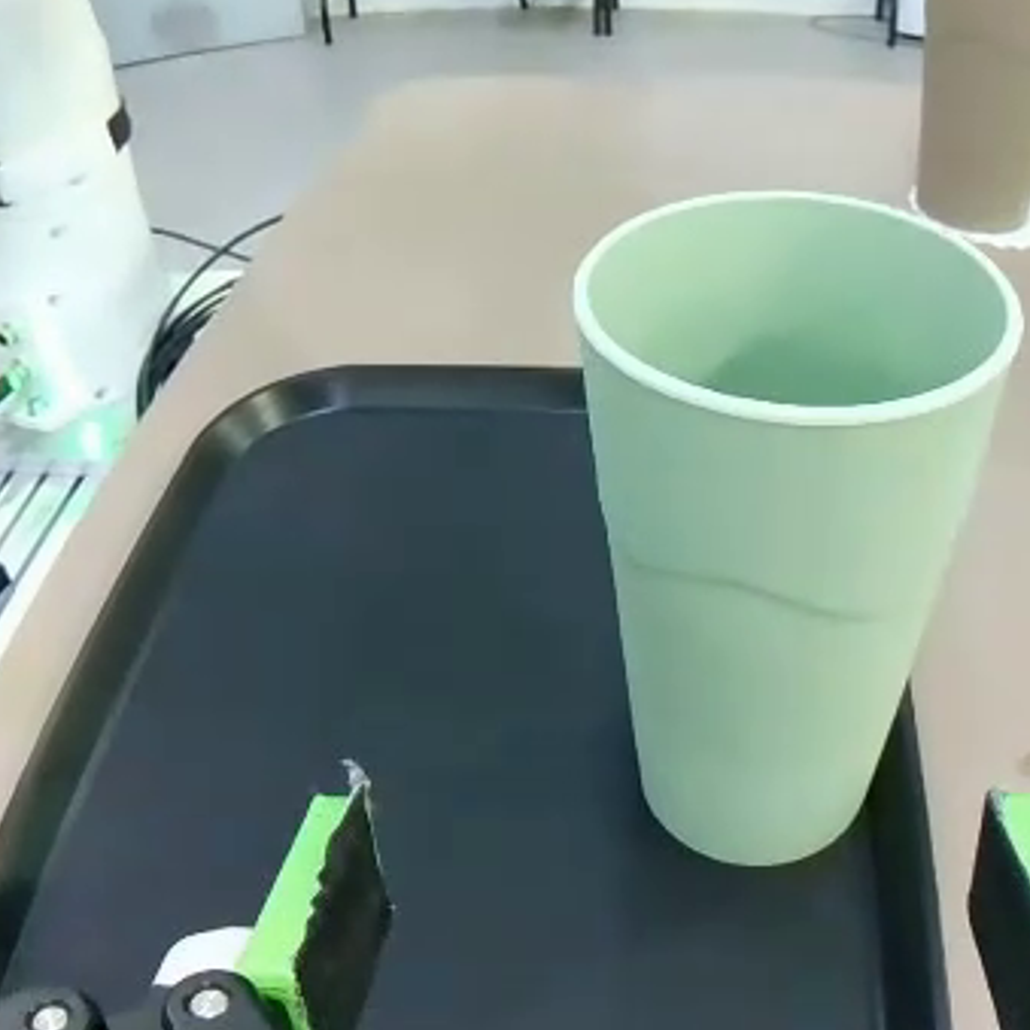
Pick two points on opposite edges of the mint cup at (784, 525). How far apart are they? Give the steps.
Real size: about 7.2 cm
Edge pixels: (613, 548), (971, 500)
Size in pixels = sqrt((971 - 613)^2 + (548 - 500)^2) = 361 px
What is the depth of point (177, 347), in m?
0.680
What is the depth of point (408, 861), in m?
0.290
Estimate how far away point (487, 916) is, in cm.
27.8
